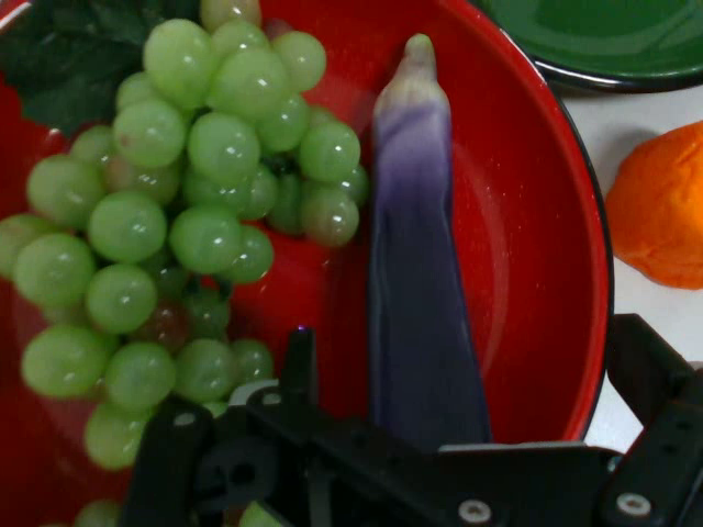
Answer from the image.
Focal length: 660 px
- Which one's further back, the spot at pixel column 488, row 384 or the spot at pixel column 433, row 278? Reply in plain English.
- Comparing the spot at pixel column 433, row 278 and the spot at pixel column 488, row 384, the more distant object is the spot at pixel column 488, row 384.
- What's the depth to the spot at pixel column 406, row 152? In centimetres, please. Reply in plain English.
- In this image, the depth of the spot at pixel column 406, row 152 is roughly 23.2 centimetres.
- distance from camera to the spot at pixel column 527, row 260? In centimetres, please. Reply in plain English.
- The camera is separated from the spot at pixel column 527, row 260 by 25.7 centimetres.
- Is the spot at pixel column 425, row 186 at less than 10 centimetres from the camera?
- no
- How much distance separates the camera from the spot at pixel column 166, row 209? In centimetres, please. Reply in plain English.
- From where the picture was taken, the spot at pixel column 166, row 209 is about 20.6 centimetres away.
